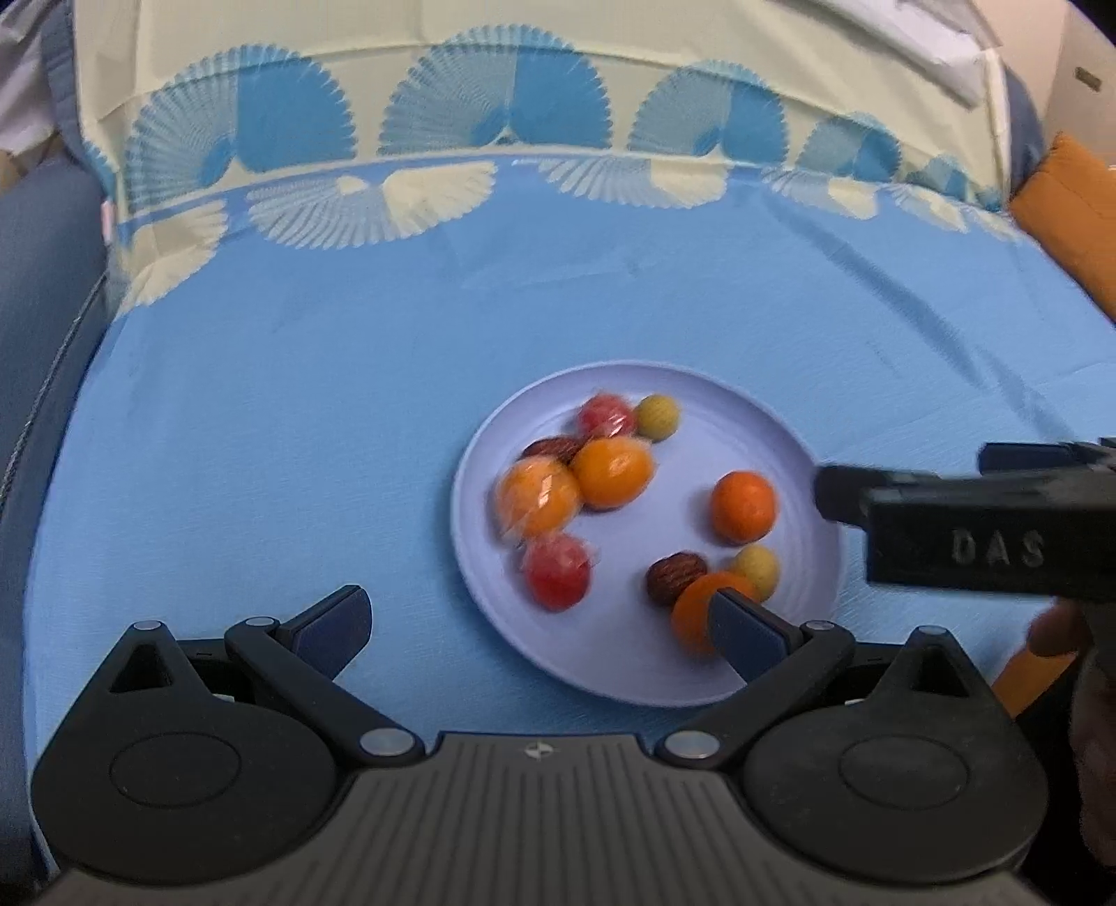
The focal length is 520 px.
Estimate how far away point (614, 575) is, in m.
0.244
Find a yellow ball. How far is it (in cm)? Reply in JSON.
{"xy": [757, 569], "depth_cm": 22.5}
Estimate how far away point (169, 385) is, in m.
0.312
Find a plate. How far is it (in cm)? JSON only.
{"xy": [489, 558], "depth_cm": 24.1}
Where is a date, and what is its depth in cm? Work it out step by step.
Location: (674, 577)
Edges: (649, 598), (696, 553)
Apparent size = √((696 − 649)² + (598 − 553)²) = 65 px
Actual size ≈ 3.0 cm
Depth = focal length × actual size ÷ apparent size = 520 × 3.0 ÷ 65 = 24.0 cm
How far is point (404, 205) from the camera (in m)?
0.464
